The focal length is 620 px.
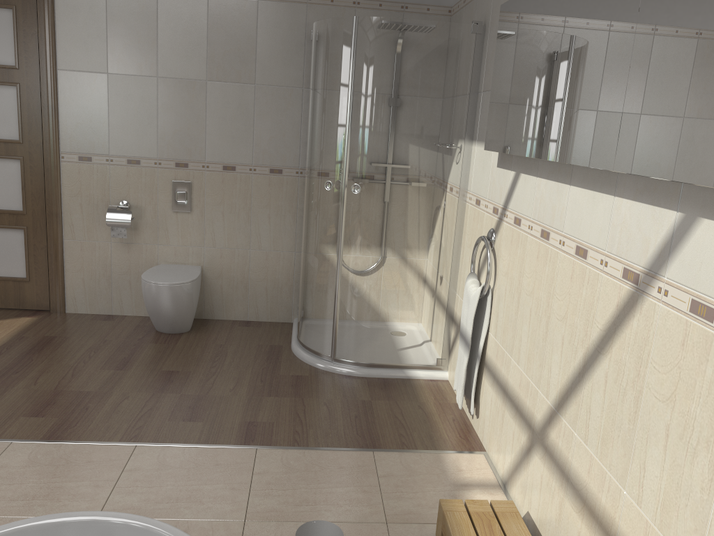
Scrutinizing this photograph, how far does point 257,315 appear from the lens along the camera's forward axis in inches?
168

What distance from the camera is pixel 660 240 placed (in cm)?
149

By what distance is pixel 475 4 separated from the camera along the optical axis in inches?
131

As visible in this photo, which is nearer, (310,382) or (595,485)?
(595,485)

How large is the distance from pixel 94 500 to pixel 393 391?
5.18 ft

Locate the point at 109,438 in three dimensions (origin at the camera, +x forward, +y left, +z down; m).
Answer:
(2.63, 1.05, 0.72)

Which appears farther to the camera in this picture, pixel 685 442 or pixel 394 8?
pixel 394 8

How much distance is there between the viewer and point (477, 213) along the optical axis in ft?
10.1

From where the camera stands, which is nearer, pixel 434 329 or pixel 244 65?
pixel 434 329

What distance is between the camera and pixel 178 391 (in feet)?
10.2

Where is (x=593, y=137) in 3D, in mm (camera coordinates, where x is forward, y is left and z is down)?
(1687, -644, -355)

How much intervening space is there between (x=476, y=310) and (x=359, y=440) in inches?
32.4

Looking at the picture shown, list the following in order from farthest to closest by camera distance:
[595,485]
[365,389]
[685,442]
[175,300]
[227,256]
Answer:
[227,256], [175,300], [365,389], [595,485], [685,442]

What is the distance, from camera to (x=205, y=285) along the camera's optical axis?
4194mm

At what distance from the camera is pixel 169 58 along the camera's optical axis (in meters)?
3.85

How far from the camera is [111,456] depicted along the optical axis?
8.18ft

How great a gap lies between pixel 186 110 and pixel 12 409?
6.69 ft

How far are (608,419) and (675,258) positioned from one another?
514 mm

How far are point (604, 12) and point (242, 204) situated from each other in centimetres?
282

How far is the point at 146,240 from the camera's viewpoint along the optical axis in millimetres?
4096

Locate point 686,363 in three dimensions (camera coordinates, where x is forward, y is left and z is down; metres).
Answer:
(1.36, -0.73, 0.21)

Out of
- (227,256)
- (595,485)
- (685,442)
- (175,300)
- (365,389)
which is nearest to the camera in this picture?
(685,442)

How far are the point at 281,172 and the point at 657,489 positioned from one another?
122 inches
